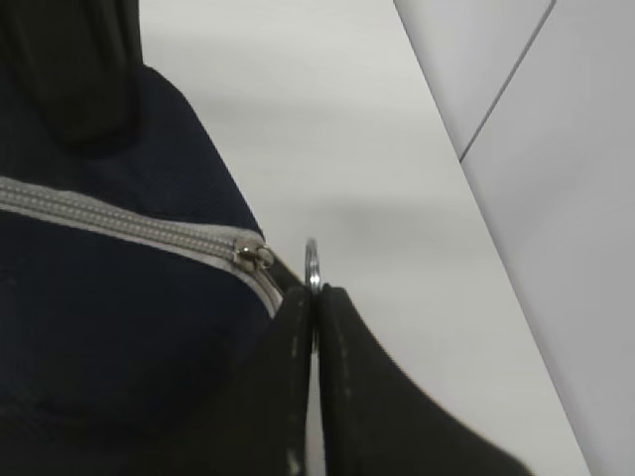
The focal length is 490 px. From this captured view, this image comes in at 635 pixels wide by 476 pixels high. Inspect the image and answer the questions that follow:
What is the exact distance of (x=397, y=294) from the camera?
1.188 ft

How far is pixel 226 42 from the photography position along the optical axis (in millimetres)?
530

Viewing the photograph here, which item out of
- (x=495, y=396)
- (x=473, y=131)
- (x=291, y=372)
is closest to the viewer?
(x=291, y=372)

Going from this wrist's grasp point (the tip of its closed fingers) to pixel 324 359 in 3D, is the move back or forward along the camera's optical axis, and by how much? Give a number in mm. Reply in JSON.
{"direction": "back", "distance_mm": 26}

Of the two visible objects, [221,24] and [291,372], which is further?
[221,24]

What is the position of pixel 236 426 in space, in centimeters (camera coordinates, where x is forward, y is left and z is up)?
(6.6, 1.1, -2.8)

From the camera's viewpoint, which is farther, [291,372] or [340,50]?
[340,50]

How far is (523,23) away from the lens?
387 mm

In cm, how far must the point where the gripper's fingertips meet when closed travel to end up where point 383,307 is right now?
23.9

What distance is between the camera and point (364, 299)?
0.353 m

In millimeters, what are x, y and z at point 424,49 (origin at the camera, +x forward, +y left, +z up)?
(573, -122, 200)

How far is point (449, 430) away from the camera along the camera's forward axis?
2.55 inches

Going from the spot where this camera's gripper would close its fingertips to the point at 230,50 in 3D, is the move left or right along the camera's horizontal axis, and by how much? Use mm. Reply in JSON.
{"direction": "left", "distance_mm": 94}

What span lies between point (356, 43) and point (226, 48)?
157 millimetres

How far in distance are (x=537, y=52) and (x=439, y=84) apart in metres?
0.164

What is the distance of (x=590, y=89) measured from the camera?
0.316 meters

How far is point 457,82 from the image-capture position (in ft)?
1.607

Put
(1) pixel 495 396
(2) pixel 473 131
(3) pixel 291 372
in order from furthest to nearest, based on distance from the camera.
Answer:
1. (2) pixel 473 131
2. (1) pixel 495 396
3. (3) pixel 291 372

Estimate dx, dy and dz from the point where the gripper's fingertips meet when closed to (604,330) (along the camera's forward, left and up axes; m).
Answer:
(0.179, -0.176, -0.042)

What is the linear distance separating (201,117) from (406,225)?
20.8 cm

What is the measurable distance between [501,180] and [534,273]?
0.085 metres

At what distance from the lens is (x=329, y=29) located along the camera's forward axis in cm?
59.1

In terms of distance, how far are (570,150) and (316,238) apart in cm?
18.9

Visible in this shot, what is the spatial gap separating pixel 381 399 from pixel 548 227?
0.321 metres

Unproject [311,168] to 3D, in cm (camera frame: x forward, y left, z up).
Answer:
(43.0, 0.8, 4.6)

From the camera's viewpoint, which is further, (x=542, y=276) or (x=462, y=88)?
(x=462, y=88)

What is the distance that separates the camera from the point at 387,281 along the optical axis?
1.206 ft
